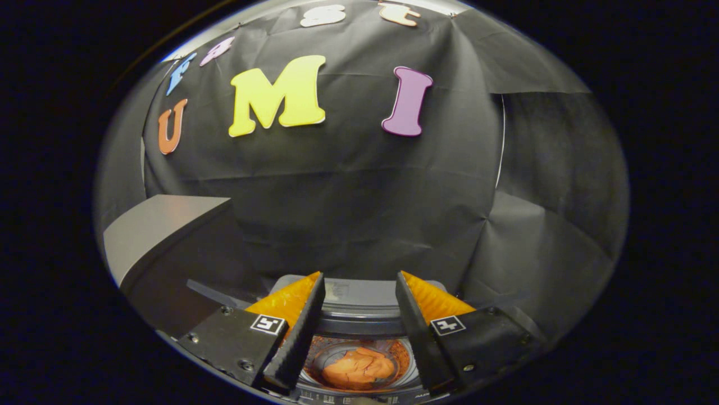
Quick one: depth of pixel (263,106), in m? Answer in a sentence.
Along the camera's viewing axis, pixel (263,106) is 0.431 metres out.

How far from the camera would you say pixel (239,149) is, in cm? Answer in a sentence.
From the lens, pixel (239,149) is about 50.3 centimetres away.

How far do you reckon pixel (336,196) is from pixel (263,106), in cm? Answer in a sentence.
Pixel (336,196) and pixel (263,106) sit about 45.5 centimetres from each other.

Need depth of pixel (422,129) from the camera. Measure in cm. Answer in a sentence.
Pixel (422,129) has a depth from the camera of 55.4 centimetres.

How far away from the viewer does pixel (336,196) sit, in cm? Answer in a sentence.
In this image, the depth of pixel (336,196) is roughly 63.9 centimetres.

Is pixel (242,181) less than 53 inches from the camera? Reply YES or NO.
YES.

